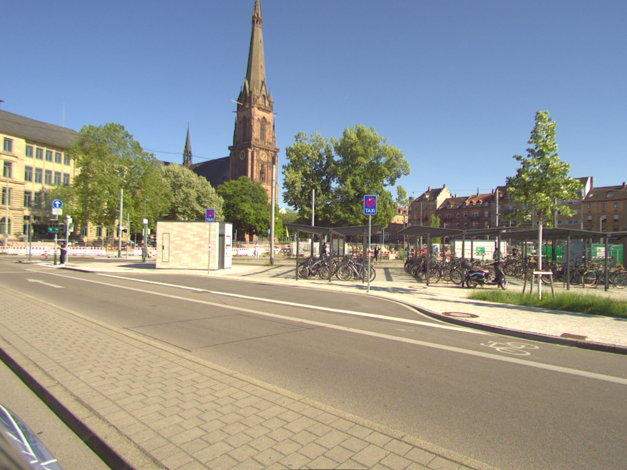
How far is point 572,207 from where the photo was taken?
37.1 ft

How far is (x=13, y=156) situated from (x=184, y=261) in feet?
211

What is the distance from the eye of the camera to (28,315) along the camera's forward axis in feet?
24.0

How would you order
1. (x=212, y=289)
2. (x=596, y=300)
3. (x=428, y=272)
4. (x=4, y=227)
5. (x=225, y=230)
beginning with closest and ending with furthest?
(x=596, y=300) < (x=212, y=289) < (x=428, y=272) < (x=225, y=230) < (x=4, y=227)

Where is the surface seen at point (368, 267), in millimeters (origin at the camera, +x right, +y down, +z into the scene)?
(2528, 1427, 17680)

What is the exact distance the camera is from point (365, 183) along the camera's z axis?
196 feet

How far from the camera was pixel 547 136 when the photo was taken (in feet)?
39.4

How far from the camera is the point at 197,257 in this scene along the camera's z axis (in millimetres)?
23245

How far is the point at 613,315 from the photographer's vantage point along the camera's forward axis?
9095 millimetres

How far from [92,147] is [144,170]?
29.0ft

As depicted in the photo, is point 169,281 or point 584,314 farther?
point 169,281

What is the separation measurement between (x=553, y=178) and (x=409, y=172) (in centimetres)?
5031

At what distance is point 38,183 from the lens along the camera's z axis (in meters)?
73.5

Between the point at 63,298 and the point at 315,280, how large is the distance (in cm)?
1006

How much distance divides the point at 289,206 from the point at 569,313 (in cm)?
5718

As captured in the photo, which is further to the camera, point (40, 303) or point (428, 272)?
point (428, 272)

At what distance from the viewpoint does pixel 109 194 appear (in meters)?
61.2

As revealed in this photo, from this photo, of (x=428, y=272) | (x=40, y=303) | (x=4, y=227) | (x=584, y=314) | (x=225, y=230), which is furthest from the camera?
(x=4, y=227)

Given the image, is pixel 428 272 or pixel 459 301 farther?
pixel 428 272

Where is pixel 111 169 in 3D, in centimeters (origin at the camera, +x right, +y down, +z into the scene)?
(-3180, -1007, 6286)

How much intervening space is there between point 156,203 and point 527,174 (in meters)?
64.2

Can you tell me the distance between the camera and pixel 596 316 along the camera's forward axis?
29.0ft

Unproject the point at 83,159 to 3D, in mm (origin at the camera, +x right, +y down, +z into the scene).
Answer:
(-37185, -11959, 64673)
